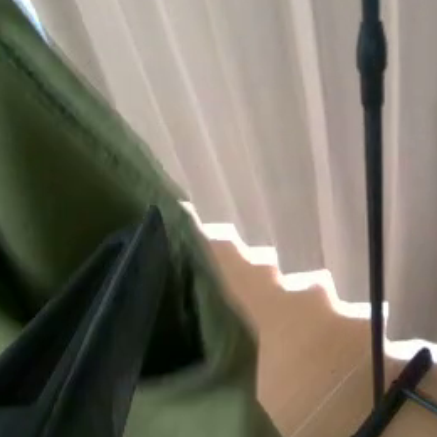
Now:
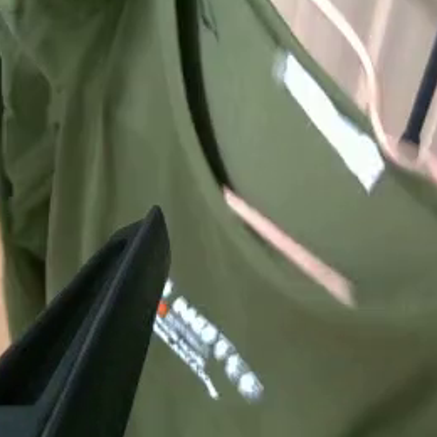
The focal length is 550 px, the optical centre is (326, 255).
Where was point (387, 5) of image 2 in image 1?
out of view
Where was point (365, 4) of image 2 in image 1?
out of view
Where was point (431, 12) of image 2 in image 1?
out of view
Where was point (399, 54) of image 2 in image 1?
out of view
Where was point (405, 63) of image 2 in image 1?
out of view
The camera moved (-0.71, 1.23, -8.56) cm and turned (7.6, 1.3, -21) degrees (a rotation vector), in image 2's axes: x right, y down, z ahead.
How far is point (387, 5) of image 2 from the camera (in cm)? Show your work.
Same point in image 1: out of view, so can't triangulate
Depth by eye: about 77.1 cm
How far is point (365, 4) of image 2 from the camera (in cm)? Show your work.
Same point in image 1: out of view, so can't triangulate
Depth by eye: about 86.3 cm
